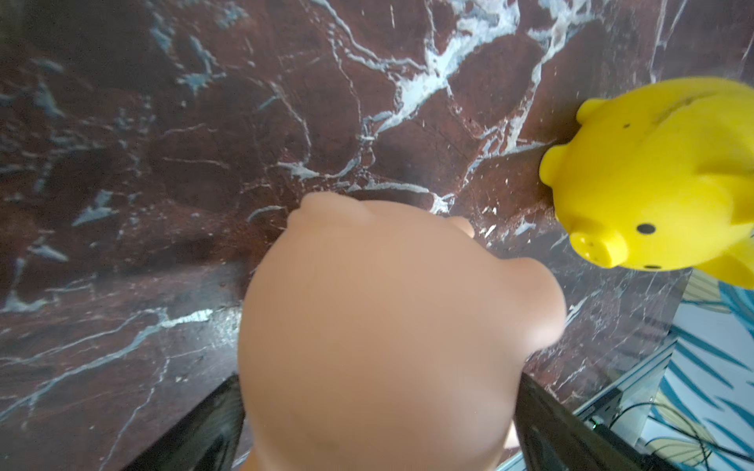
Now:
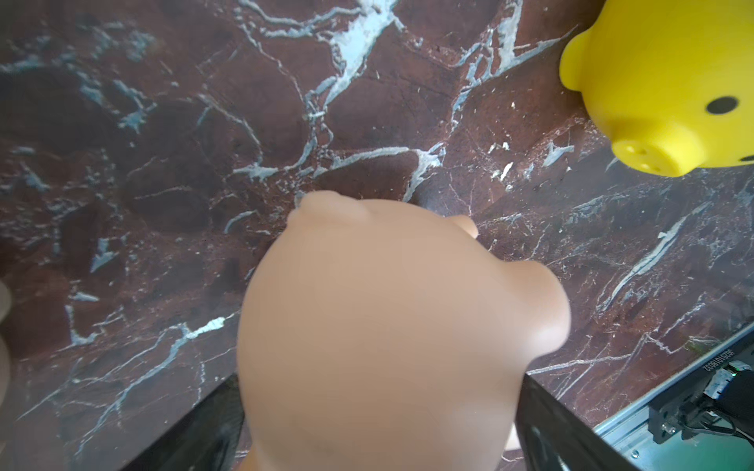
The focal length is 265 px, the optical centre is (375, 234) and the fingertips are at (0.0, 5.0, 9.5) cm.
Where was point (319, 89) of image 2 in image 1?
[376, 117]
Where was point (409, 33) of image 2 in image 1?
[454, 100]
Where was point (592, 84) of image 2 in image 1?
[564, 184]
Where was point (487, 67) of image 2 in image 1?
[497, 146]
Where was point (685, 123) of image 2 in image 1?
[621, 233]
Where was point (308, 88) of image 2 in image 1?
[367, 113]
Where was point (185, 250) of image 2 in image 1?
[198, 228]
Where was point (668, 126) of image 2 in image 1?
[611, 231]
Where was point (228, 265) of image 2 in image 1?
[238, 255]
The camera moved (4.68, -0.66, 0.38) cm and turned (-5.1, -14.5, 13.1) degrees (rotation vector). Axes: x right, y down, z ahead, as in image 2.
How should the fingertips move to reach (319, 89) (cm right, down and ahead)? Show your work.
Same point in image 1: (376, 117)
Lens distortion: small
Corrected for the turn = (376, 117) rotated by (5.1, 14.5, -13.1) degrees = (414, 80)
Disparity in x = 414 − 319 = 95 px
Pixels from centre = 414 − 375 = 39 px
Depth = (focal length × move right − pixels from centre × move ahead) / disparity = (265 × 4.68 − 39 × 0.38) / 95 = (1240.2 − 14.82) / 95 = 1225.38 / 95 = 12.9 cm
Right of the camera ≈ -2.7 cm
Down from the camera ≈ -6.7 cm
Offset = (right, down, depth) − fingertips = (-2.7, -6.7, 12.9) − (0.0, 5.0, 9.5) = (-2.7, -11.7, 3.4) cm
Between the fingers? no
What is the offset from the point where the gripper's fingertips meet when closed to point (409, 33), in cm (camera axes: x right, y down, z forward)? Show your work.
Same point in image 1: (454, 100)
Lens distortion: small
Corrected for the turn = (454, 100) rotated by (5.1, 14.5, -13.1) degrees = (499, 27)
Disparity in x = 499 − 409 = 90 px
Pixels from centre = 499 − 375 = 124 px
Depth = (focal length × move right − pixels from centre × move ahead) / disparity = (265 × 4.68 − 124 × 0.38) / 90 = (1240.2 − 47.12) / 90 = 1193.08 / 90 = 13.3 cm
Right of the camera ≈ 1.7 cm
Down from the camera ≈ -9.5 cm
Offset = (right, down, depth) − fingertips = (1.7, -9.5, 13.3) − (0.0, 5.0, 9.5) = (1.7, -14.5, 3.8) cm
Between the fingers? no
